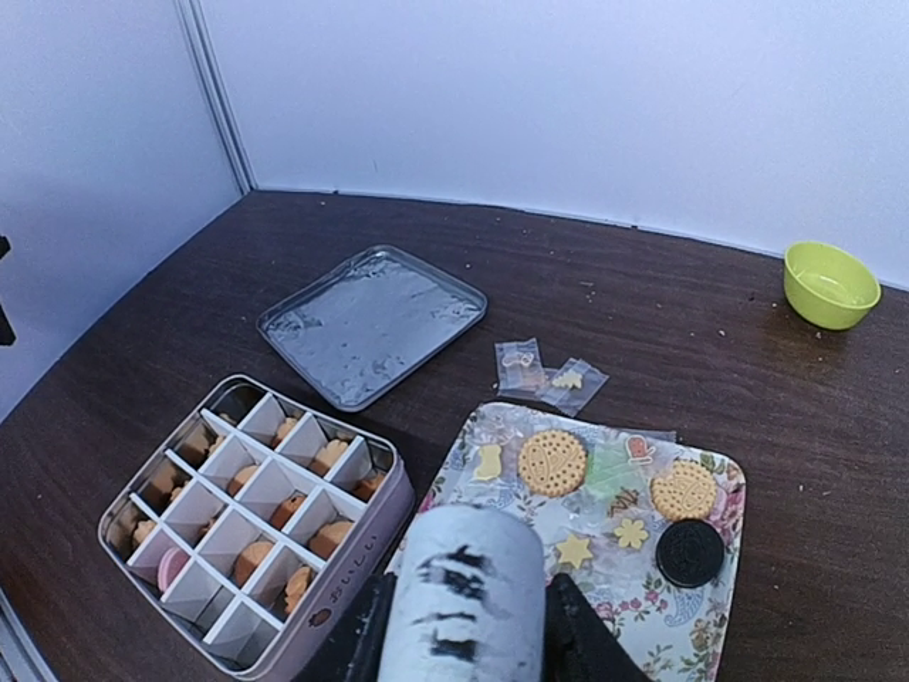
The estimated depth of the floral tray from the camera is 0.238 m.
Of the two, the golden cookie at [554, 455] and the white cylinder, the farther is the golden cookie.
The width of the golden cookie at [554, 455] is 0.046 m.
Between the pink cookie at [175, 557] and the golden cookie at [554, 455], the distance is 0.274 m.
